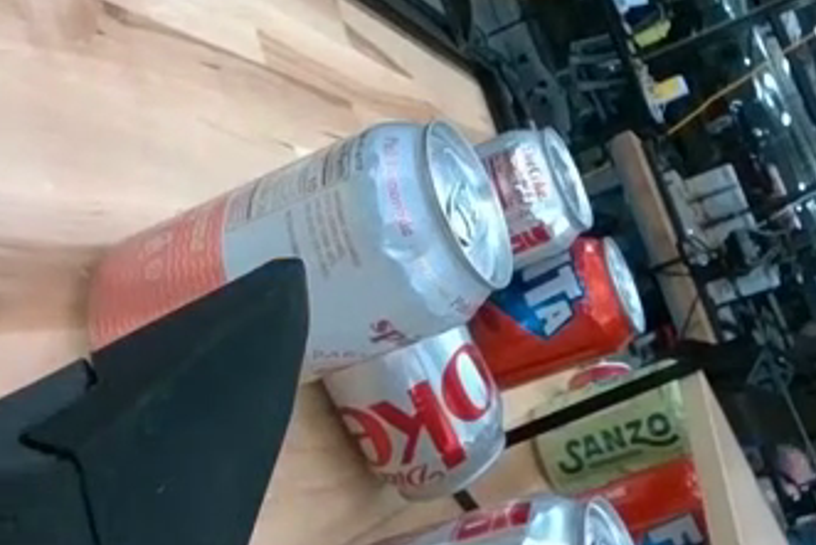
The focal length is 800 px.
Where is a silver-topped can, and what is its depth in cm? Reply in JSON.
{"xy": [417, 398], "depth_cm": 32.8}
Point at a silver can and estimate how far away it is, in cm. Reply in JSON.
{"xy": [531, 168], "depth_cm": 37.2}
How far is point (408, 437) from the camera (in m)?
0.331
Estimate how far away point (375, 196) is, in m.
0.219
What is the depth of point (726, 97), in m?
3.529
